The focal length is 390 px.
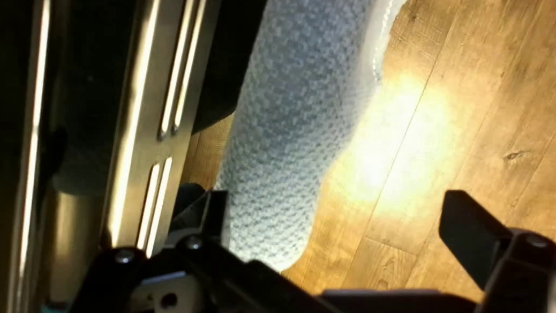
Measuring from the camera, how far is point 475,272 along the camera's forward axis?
138 mm

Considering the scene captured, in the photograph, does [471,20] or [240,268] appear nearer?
[240,268]

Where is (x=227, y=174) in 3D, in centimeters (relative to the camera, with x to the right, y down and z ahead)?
(-2.2, 0.8, 17.4)

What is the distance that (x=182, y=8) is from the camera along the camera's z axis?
0.542 feet

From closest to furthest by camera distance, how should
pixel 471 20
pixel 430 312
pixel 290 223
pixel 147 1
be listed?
pixel 430 312 → pixel 147 1 → pixel 290 223 → pixel 471 20

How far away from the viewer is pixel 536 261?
111mm

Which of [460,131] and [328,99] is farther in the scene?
[460,131]

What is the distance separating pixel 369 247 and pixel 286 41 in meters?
1.004

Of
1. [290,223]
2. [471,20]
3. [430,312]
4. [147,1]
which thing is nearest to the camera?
[430,312]

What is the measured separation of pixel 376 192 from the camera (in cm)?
104.0

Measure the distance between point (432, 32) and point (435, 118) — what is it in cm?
19.9

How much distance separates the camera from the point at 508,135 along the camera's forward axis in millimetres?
941

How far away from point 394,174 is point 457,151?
15.6cm

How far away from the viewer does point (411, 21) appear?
927 mm

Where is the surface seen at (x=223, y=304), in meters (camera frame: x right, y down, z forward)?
(-0.013, 0.036, 0.093)

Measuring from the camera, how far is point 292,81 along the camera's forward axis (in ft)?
0.510

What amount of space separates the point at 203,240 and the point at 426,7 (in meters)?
0.945

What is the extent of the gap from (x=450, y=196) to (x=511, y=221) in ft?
3.216

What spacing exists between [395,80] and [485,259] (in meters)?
0.887

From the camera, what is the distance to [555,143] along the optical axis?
92.4 cm

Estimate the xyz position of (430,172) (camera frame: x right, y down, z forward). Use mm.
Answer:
(381, 42, 998)

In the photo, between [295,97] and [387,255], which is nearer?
[295,97]

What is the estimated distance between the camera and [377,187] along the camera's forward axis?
1.036m
